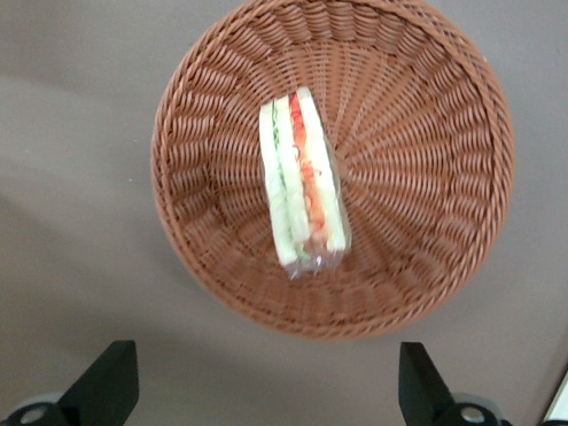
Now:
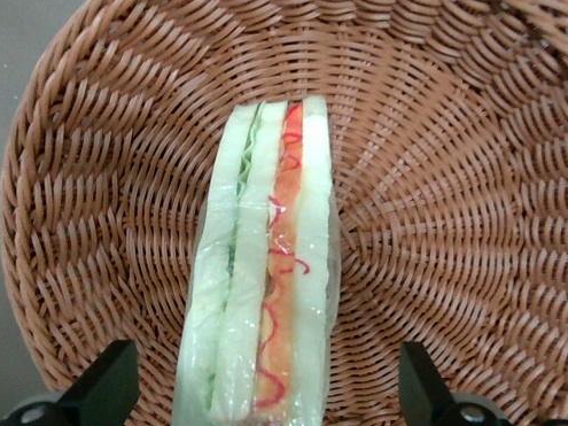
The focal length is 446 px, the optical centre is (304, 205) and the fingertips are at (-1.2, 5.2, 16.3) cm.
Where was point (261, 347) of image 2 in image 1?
[308, 211]
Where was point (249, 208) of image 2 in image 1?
[284, 153]
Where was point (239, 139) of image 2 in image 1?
[268, 122]
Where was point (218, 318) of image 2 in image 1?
[284, 205]
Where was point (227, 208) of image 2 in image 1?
[273, 156]
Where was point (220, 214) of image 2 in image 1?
[270, 160]
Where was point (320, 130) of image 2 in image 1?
[310, 105]
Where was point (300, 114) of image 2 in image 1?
[296, 99]
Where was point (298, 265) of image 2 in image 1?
[316, 172]
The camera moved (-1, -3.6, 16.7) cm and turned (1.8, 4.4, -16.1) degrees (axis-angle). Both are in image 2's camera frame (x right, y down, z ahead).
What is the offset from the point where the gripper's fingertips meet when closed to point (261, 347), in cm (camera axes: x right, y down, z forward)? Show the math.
In image 1: (308, 211)
Lens distortion: small
Without the rotation = (308, 211) rotated by (-1.8, -4.4, 16.1) degrees = (270, 221)
Shift in y = 221 - 347 = -126 px
Pixels from centre = 221 - 205 = 16 px
Depth = (focal length × move down - pixels from centre × move ahead) / shift = (446 × (-3.6) - 16 × 16.7) / (-126) = (-1605.6 - 267.2) / (-126) = -1872.8 / (-126) = 14.9 cm
Right of the camera = (x - centre x) × depth / focal length = (261 - 304) × 14.9 / 446 = -1.4 cm
Down from the camera = (y - centre y) × depth / focal length = (347 - 205) × 14.9 / 446 = 4.7 cm
From the fingertips = (right, down, depth) - fingertips = (-1.4, 4.7, 14.9) - (-1.2, 5.2, 16.3) = (-0.2, -0.5, -1.4) cm
Would closing now pinch that exact spot? yes
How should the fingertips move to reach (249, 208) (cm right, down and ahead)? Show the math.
In image 1: (284, 153)
Lens distortion: small
Without the rotation = (284, 153) rotated by (-1.8, -4.4, 16.1) degrees = (263, 158)
Shift in y = 158 - 208 = -50 px
Pixels from centre = 158 - 205 = -47 px
Depth = (focal length × move down - pixels from centre × move ahead) / shift = (446 × (-3.6) - (-47) × 16.7) / (-50) = (-1605.6 - (-784.9)) / (-50) = -820.7 / (-50) = 16.4 cm
Right of the camera = (x - centre x) × depth / focal length = (249 - 304) × 16.4 / 446 = -2.0 cm
Down from the camera = (y - centre y) × depth / focal length = (208 - 205) × 16.4 / 446 = 0.1 cm
From the fingertips = (right, down, depth) - fingertips = (-2.0, 0.1, 16.4) - (-1.2, 5.2, 16.3) = (-0.8, -5.1, 0.1) cm
Would closing now pinch that exact spot? no
